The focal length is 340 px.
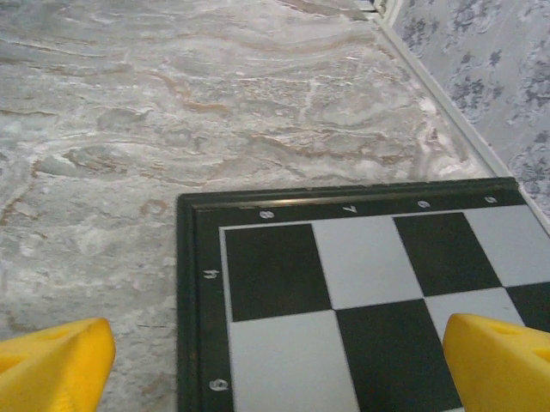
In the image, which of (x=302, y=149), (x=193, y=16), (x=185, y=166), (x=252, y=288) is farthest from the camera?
(x=193, y=16)

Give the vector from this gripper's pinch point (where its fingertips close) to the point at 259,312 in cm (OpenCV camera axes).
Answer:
(-0.7, 0.4, 3.3)

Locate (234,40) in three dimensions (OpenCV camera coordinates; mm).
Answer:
(-37, -146, 294)

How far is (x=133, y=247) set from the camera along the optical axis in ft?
0.58

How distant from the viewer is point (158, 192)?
197 millimetres

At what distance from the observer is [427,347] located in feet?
0.42

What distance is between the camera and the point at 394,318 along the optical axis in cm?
13.1

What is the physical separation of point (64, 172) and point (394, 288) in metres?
0.19

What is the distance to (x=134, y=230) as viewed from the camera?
0.18m

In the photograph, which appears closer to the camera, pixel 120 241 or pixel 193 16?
pixel 120 241

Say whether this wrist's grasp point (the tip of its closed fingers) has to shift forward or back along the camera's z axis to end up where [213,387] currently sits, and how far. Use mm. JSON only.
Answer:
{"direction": "forward", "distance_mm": 18}

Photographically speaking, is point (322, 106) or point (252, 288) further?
point (322, 106)

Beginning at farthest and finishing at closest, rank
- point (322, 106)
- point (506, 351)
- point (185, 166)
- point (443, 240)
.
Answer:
point (322, 106)
point (185, 166)
point (443, 240)
point (506, 351)

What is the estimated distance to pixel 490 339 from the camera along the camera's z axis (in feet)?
0.25

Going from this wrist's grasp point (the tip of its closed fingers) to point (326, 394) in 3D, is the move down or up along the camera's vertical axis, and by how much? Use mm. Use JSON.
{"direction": "down", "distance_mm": 29}

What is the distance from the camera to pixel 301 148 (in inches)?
9.15

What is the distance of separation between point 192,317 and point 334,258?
62 mm

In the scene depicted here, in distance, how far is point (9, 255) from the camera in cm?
16.5

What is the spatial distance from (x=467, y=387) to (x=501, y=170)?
11.83 inches

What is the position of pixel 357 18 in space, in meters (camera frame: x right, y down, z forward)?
(0.085, -0.197, 0.348)

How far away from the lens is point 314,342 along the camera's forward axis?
123 mm

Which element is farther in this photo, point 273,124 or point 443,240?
point 273,124

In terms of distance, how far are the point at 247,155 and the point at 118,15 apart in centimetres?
19.6

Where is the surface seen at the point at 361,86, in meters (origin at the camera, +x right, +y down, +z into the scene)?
(0.072, -0.102, 0.282)

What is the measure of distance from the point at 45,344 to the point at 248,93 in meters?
0.22

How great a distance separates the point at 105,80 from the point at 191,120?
0.247 feet

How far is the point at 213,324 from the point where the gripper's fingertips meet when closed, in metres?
0.04
